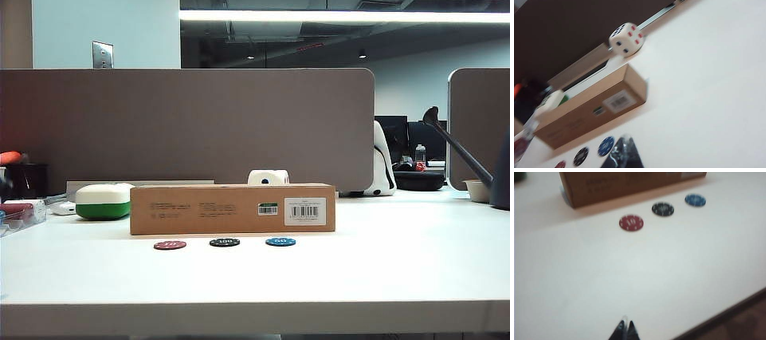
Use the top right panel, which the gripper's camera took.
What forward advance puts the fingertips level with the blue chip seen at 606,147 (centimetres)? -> Looks like 17.8 centimetres.
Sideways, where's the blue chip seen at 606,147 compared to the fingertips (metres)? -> Looks like 0.066 metres left.
